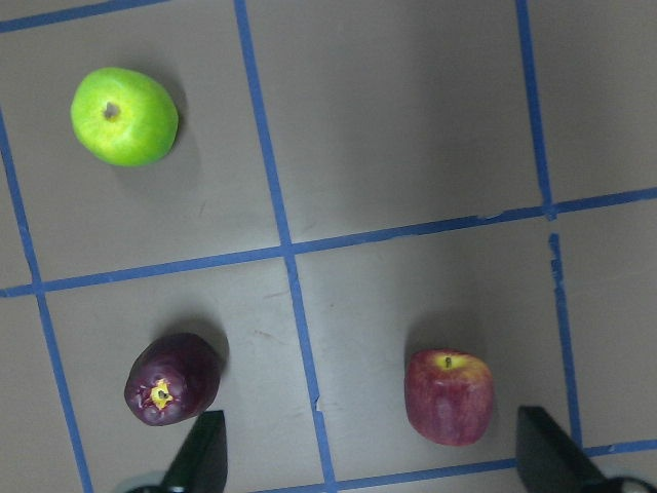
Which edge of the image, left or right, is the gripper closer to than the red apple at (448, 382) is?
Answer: Left
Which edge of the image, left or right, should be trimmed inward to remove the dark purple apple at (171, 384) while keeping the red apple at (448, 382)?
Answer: Left
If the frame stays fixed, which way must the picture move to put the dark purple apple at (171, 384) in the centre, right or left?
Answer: Right
